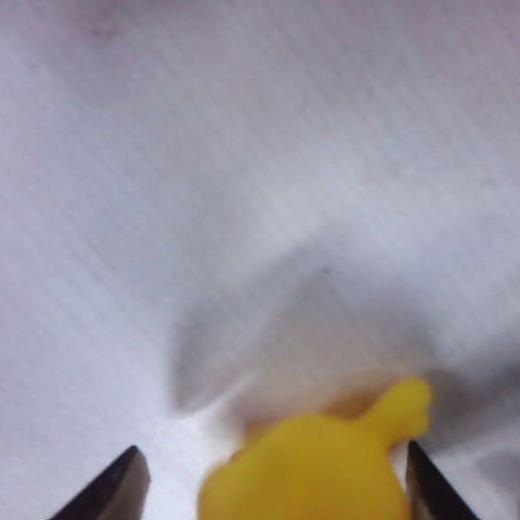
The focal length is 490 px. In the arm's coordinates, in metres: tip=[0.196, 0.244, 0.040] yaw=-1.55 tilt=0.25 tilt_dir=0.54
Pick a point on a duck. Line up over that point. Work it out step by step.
Duck: pixel (313, 472)
Going straight down, the gripper lands at: (278, 450)
Gap right in the image: about 0.008 m
Gap up in the image: about 0.004 m
Image right, in the arm's axes = (cos(yaw), sin(yaw)) = (cos(-1.55), sin(-1.55)) = (0.021, -1.000)
Image up, in the arm's axes = (-sin(yaw), cos(yaw)) = (1.000, 0.021)
Move = gap right * image right + gap up * image up = 0.008 * (0.021, -1.000) + 0.004 * (1.000, 0.021) = (0.004, -0.008) m
Goal = tip + move = (0.196, 0.244) + (0.004, -0.008) = (0.200, 0.236) m
Distance to move = sqrt(0.004^2 + (-0.008)^2) = 0.009 m
Lined up to begin with (within 0.02 m)? 0.009 < 0.02, so yes
